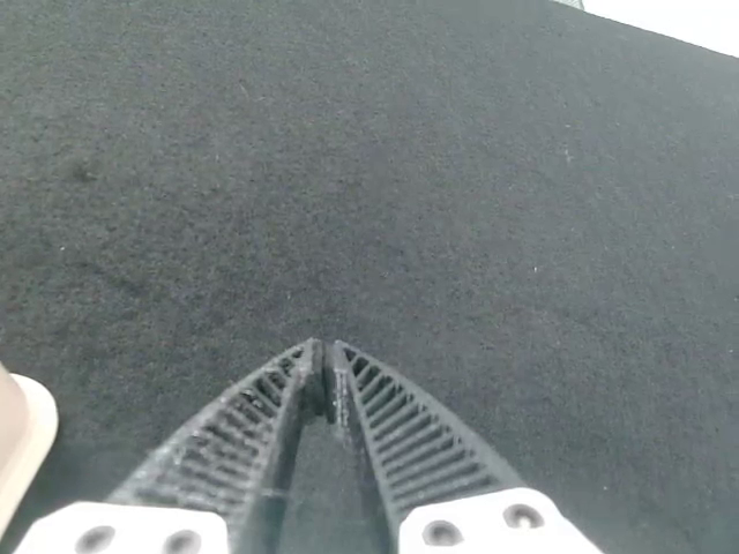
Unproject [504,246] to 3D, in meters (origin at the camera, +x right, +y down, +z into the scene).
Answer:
(0.066, -0.011, 0.244)

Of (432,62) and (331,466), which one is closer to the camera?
(331,466)

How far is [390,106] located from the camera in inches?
10.91

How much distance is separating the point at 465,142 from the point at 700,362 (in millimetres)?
150

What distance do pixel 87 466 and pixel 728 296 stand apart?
282 millimetres

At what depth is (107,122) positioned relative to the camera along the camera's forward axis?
23.6 centimetres

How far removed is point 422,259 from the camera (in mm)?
231

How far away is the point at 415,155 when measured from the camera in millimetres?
263

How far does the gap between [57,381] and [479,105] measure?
241 millimetres

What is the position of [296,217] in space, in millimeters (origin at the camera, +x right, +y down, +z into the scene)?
(-30, -23, 231)

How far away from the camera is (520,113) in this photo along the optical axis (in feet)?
0.967

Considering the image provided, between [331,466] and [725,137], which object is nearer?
[331,466]

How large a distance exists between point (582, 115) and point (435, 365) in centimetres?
18.8

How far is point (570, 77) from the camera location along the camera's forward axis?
0.320 m

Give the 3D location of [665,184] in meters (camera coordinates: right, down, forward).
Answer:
(0.165, -0.047, 0.288)

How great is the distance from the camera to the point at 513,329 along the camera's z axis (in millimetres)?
221

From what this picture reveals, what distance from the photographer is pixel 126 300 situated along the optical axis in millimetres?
196

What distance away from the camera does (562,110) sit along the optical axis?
304 mm

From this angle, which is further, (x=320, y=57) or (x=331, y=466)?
(x=320, y=57)

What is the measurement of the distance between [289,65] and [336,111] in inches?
1.52

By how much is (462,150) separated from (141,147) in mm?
155
